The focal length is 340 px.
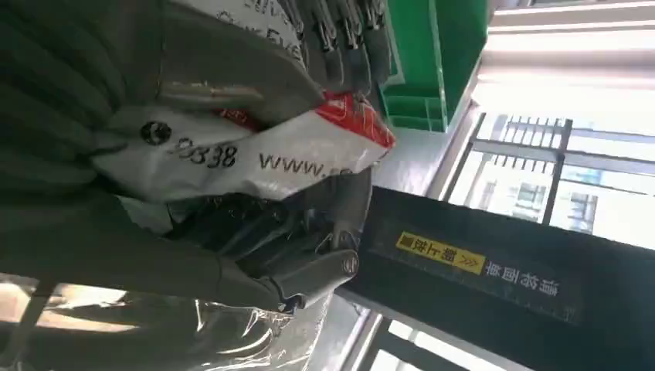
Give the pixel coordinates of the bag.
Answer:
[293, 154]

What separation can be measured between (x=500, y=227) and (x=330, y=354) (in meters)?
0.451

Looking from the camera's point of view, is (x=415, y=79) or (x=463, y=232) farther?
(x=415, y=79)

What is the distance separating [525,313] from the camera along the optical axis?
0.946 feet

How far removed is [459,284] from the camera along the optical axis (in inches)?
12.69

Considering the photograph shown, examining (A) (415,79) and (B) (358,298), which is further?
(A) (415,79)

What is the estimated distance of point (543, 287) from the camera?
29.6 centimetres

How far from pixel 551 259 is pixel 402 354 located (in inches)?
100.83

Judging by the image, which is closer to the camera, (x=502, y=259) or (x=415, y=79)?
(x=502, y=259)

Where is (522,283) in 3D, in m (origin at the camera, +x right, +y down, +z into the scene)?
(0.178, 0.087, 0.303)

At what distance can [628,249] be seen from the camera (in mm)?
291

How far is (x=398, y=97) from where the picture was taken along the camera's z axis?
1.743 ft

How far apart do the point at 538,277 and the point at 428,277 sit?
0.098 metres

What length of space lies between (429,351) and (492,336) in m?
2.549

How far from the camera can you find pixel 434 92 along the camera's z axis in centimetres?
51.2

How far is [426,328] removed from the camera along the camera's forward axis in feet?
1.041

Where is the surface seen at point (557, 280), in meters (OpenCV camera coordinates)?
(0.205, 0.082, 0.295)

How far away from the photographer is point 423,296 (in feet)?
1.074
